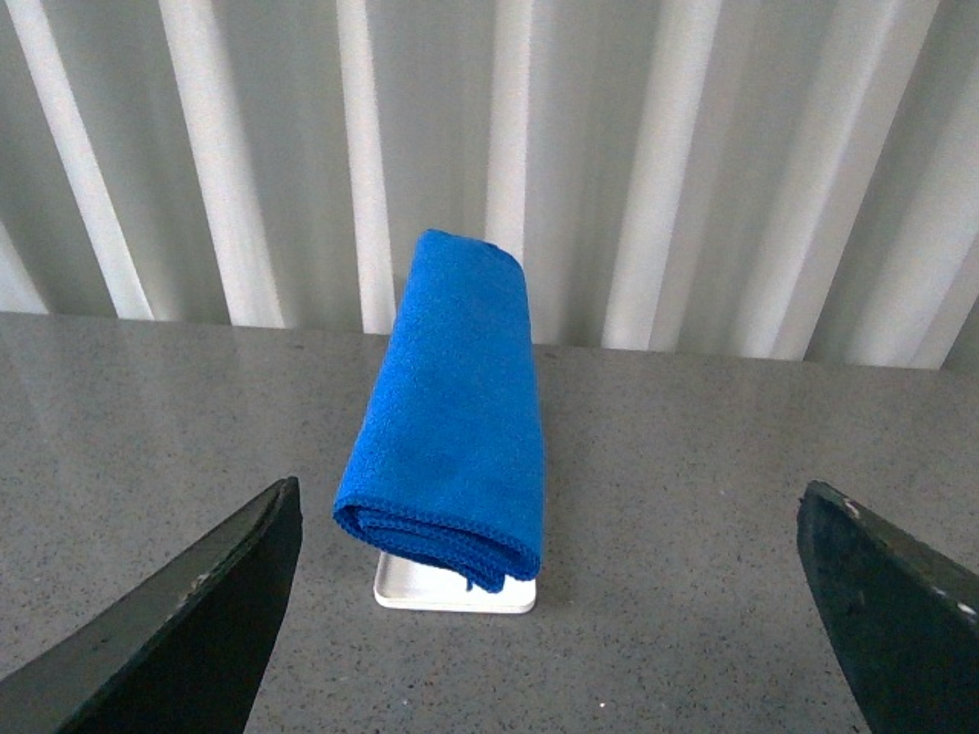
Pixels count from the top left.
Tell me the sideways offset of the bright blue towel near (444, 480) relative to the end effector. Roughly is fine.
Answer: Maybe 31 mm left.
In gripper-forward terms, how far away is the bright blue towel from the tips? Roughly is fine.
Answer: Approximately 163 mm.
